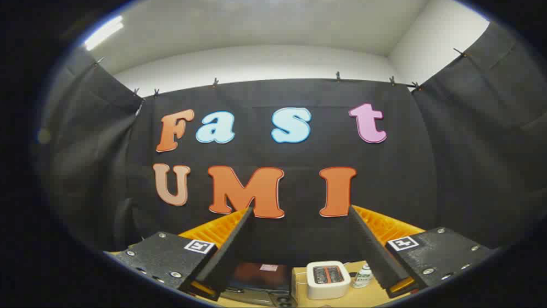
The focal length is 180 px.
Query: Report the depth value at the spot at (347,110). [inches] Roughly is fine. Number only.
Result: 34
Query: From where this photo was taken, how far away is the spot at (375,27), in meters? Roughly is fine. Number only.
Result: 1.32
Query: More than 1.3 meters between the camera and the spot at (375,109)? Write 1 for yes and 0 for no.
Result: 0
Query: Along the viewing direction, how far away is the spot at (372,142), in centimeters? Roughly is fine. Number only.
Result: 80
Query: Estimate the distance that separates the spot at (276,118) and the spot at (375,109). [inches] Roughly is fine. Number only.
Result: 22
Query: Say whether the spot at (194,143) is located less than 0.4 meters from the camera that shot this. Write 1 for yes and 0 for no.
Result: 0
